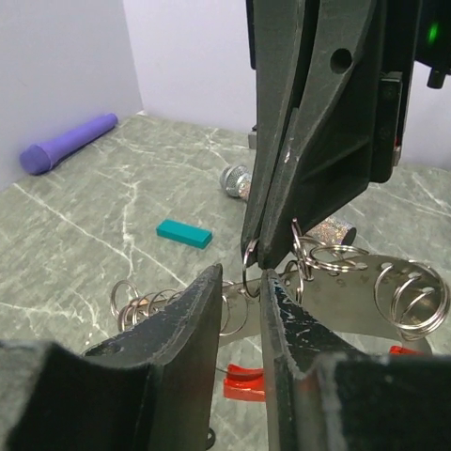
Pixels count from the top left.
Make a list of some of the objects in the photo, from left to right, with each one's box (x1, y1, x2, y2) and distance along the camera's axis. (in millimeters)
purple cylinder: [20, 114, 117, 175]; 691 mm
teal rectangular block: [156, 219, 213, 249]; 554 mm
metal plate: [220, 256, 449, 353]; 156 mm

